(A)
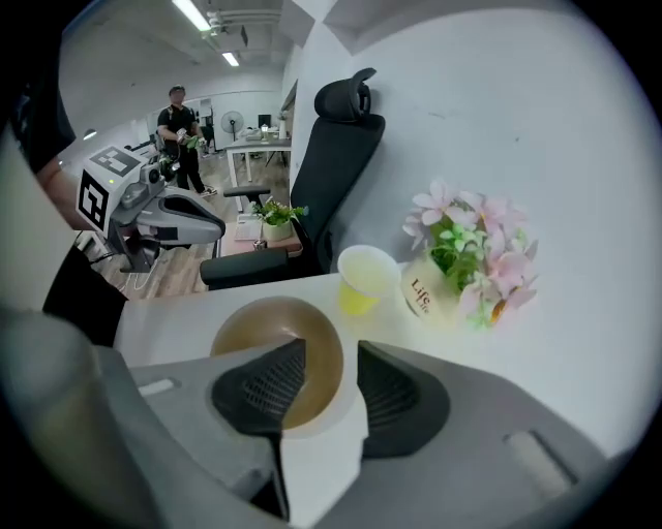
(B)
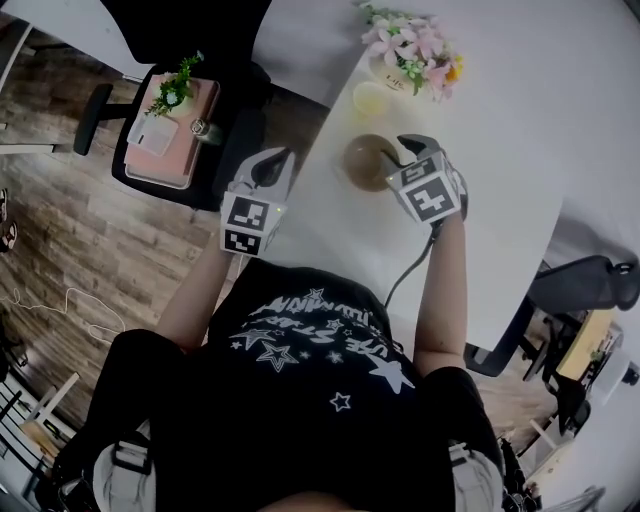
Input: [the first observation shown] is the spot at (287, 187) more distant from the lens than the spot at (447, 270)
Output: yep
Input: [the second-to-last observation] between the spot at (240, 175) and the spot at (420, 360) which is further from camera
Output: the spot at (240, 175)
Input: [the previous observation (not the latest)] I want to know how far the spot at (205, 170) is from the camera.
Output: about 2.7 m
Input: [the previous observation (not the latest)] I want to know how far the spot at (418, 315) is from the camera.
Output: about 0.2 m
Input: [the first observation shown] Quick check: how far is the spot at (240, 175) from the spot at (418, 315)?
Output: about 3.7 m
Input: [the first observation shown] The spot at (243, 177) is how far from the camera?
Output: about 2.6 m
